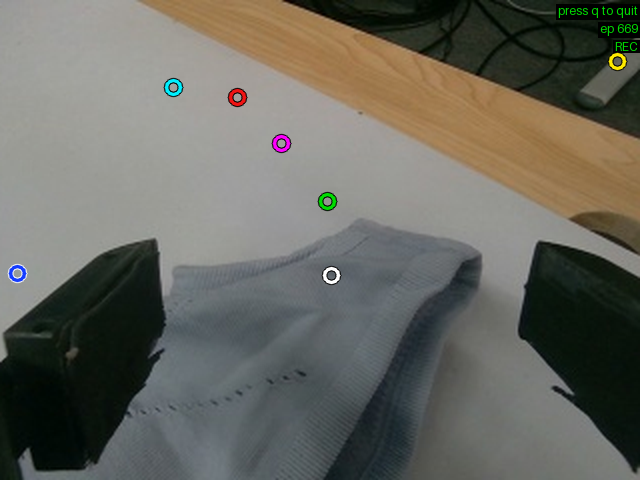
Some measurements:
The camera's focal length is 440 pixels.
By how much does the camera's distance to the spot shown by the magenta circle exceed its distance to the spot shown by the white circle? around 87 mm
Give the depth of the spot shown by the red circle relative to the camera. around 294 mm
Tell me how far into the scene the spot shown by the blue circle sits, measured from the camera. around 223 mm
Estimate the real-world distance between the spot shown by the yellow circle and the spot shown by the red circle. around 1315 mm
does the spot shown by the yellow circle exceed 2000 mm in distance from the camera no
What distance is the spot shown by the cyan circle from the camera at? around 307 mm
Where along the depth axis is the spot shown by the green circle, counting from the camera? around 235 mm
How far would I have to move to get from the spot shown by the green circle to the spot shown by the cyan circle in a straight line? around 159 mm
